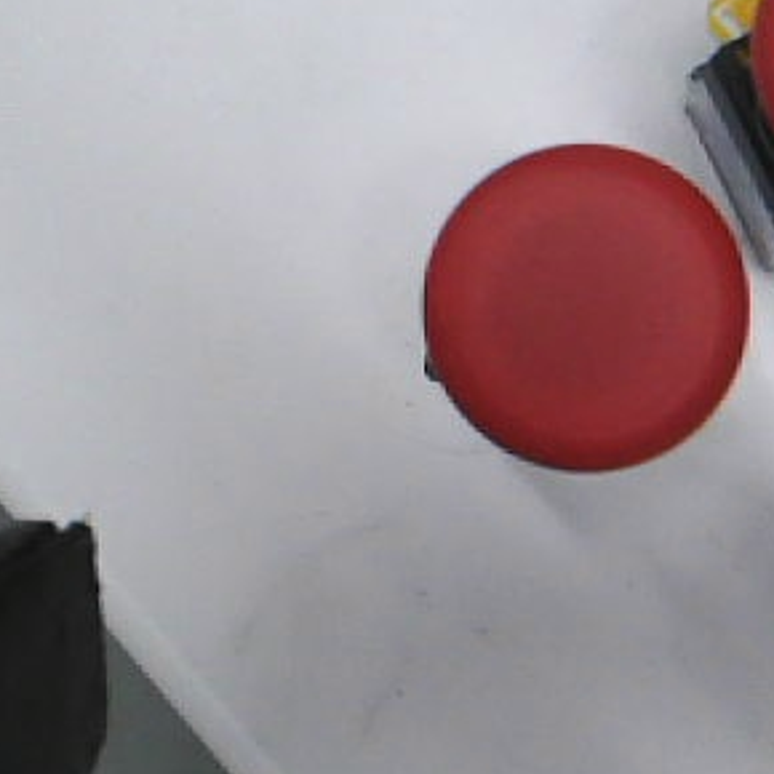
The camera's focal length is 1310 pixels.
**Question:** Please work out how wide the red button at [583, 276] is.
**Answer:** Roughly 3.8 cm.

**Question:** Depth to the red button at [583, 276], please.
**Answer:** The depth is 15.3 cm.

